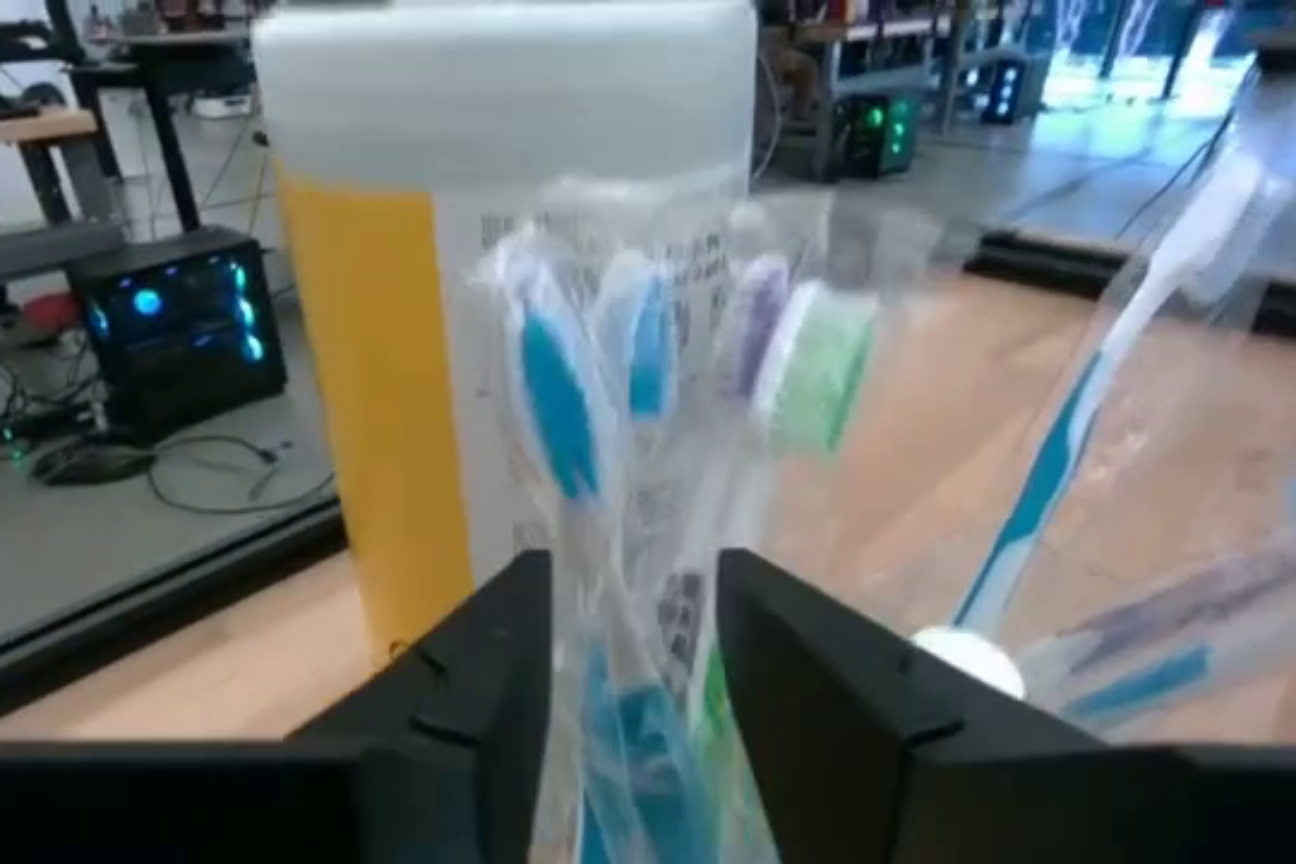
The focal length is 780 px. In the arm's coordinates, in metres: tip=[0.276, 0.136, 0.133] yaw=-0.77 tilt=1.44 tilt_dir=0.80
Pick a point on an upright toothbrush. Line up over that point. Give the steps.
Upright toothbrush: pixel (627, 723)
Spot straight below the gripper: (621, 778)
Gap right in the image ≈ 0.002 m
Gap up in the image ≈ 0.006 m
Image right, in the arm's axes = (cos(yaw), sin(yaw)) = (cos(-0.77), sin(-0.77)) = (0.718, -0.696)
Image up, in the arm's axes = (-sin(yaw), cos(yaw)) = (0.696, 0.718)
Move = gap right × image right + gap up × image up = 0.002 × (0.718, -0.696) + 0.006 × (0.696, 0.718) = (0.006, 0.003) m
Target = tip + move = (0.276, 0.136) + (0.006, 0.003) = (0.282, 0.139) m
Distance to move = √(0.006² + 0.003²) = 0.007 m
Lined up before moving (within 0.02 m)? 0.007 < 0.02, so yes
